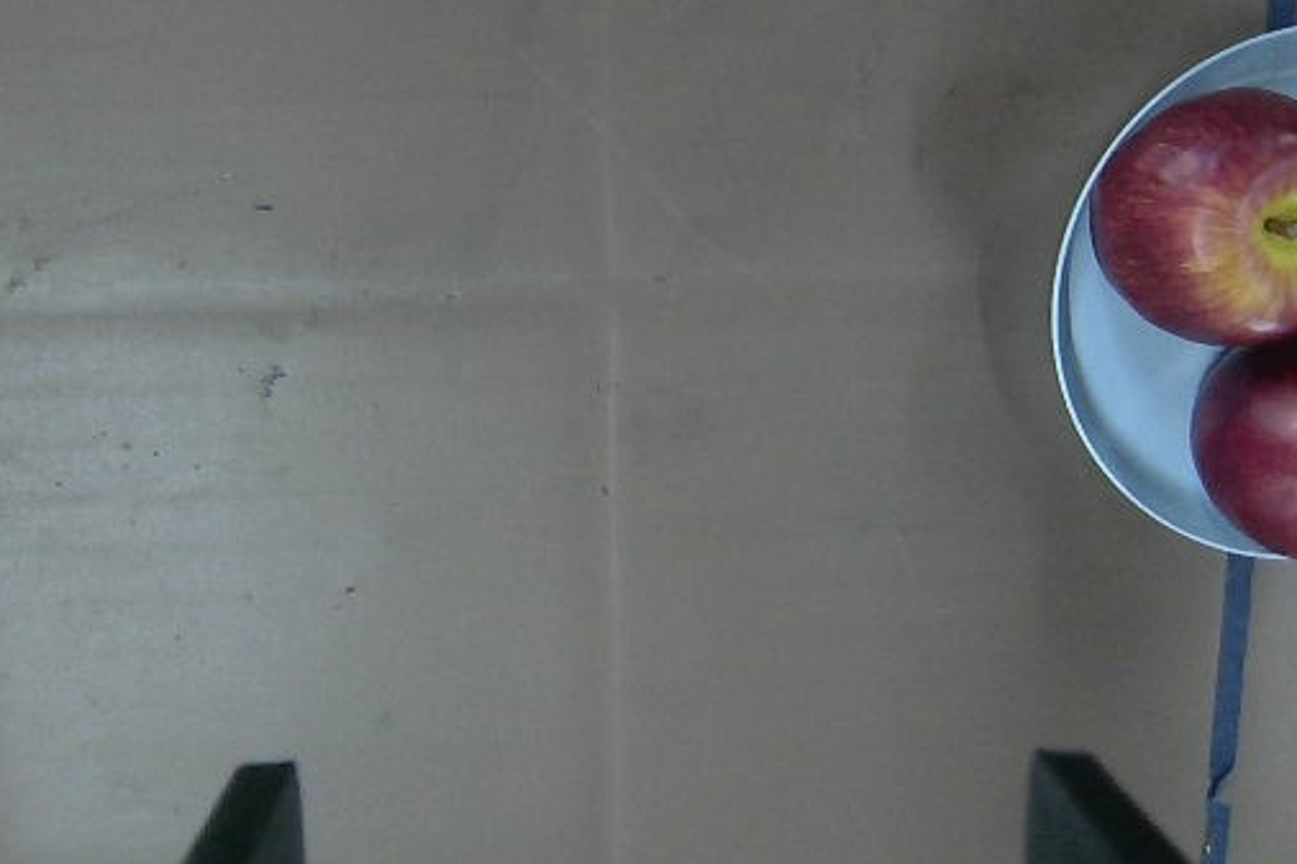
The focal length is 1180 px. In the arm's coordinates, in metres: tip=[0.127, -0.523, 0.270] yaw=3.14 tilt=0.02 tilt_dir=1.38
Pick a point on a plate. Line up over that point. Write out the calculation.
Plate: pixel (1131, 375)
Where the gripper would land: (608, 439)
Error right in the picture ≈ 0.182 m
Error up in the picture ≈ 0.020 m
Picture right, in the arm's axes = (cos(yaw), sin(yaw)) = (cos(3.14), sin(3.14)) = (-1.000, 0.002)
Picture up, in the arm's axes = (-sin(yaw), cos(yaw)) = (-0.002, -1.000)
Move = error right · picture right + error up · picture up = 0.182 · (-1.000, 0.002) + 0.020 · (-0.002, -1.000) = (-0.182, -0.020) m
Target = tip + move = (0.127, -0.523) + (-0.182, -0.020) = (-0.055, -0.543) m
Length of the move = √((-0.182)² + (-0.020)²) = 0.183 m
Lined up already (within 0.02 m)? 0.183 ≥ 0.02, so no
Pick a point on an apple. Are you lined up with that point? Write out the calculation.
Apple: pixel (1239, 208)
Where the gripper would land: (608, 439)
Error right in the picture ≈ 0.182 m
Error up in the picture ≈ 0.077 m
Picture right, in the arm's axes = (cos(yaw), sin(yaw)) = (cos(3.14), sin(3.14)) = (-1.000, 0.002)
Picture up, in the arm's axes = (-sin(yaw), cos(yaw)) = (-0.002, -1.000)
Move = error right · picture right + error up · picture up = 0.182 · (-1.000, 0.002) + 0.077 · (-0.002, -1.000) = (-0.182, -0.077) m
Target = tip + move = (0.127, -0.523) + (-0.182, -0.077) = (-0.055, -0.600) m
Length of the move = √((-0.182)² + (-0.077)²) = 0.198 m
Lined up (within 0.02 m)? 0.198 ≥ 0.02, so no
